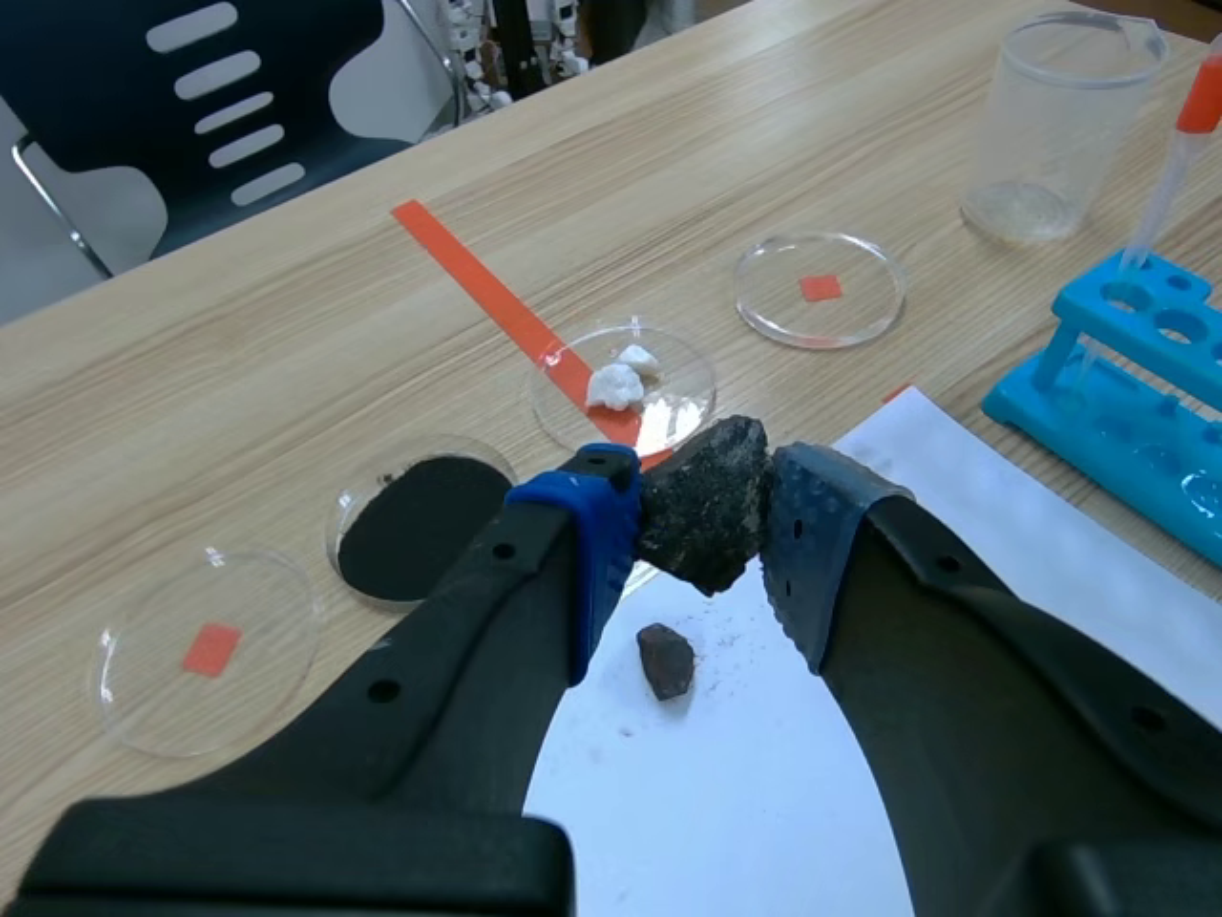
Q1. Does the smaller stone @ (669, 660) have a width larger than 5 cm?
A1. no

Q2. From this vantage point, how far off is the smaller stone @ (669, 660) (centimetres)?
A2. Approximately 27.2 cm.

Q3. How long is the smaller stone @ (669, 660), measured along its longest visible side (centimetres)?
A3. It measures roughly 2.7 cm.

